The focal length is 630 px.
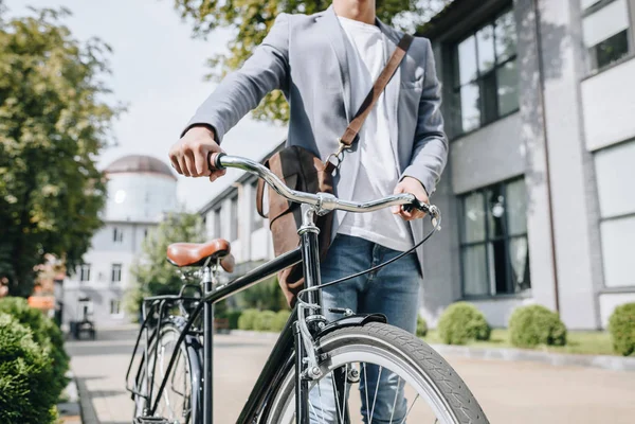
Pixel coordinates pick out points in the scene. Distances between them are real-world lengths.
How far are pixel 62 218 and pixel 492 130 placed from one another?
12.2 meters

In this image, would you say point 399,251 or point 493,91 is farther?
point 493,91

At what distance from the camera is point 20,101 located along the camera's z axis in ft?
60.0

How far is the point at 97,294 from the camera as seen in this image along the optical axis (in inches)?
2248

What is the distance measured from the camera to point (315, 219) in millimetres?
1958

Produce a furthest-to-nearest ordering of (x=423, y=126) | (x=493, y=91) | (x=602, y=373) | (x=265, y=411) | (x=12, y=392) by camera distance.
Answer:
1. (x=493, y=91)
2. (x=602, y=373)
3. (x=12, y=392)
4. (x=423, y=126)
5. (x=265, y=411)

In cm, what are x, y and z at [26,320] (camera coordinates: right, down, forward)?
(-257, 96, 560)

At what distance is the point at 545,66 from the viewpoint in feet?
43.8

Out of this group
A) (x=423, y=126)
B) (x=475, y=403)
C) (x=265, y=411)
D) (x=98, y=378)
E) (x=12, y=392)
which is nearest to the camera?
(x=475, y=403)

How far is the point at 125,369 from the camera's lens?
10.9 meters

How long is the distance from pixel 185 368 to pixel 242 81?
1.48 m

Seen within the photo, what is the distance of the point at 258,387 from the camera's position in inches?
76.7

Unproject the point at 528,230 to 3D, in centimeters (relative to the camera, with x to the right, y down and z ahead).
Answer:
(450, 40, 1349)

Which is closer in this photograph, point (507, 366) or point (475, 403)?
point (475, 403)

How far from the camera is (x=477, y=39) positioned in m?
16.0

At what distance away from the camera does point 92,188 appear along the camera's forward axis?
68.3ft

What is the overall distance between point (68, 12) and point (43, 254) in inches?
306

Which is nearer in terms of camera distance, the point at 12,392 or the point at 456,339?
the point at 12,392

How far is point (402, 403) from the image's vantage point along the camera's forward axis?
1.88 m

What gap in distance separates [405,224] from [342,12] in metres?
0.79

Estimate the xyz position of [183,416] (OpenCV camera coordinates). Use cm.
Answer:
(-61, 93, 289)

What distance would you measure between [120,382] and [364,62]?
7.81 m

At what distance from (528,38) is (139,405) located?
13.0 m
